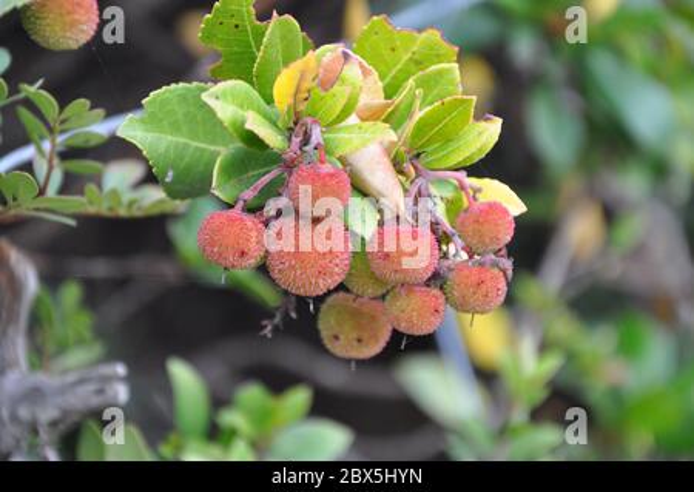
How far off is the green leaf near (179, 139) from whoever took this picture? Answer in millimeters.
440 millimeters.
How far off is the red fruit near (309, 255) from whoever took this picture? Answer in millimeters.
406 millimeters.
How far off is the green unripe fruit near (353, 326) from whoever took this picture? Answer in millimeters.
447 millimeters.
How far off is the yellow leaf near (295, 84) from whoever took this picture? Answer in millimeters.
418 millimeters.
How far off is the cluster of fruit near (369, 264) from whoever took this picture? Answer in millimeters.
428 millimeters.
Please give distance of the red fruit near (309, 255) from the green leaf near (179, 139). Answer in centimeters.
5.8 centimeters.
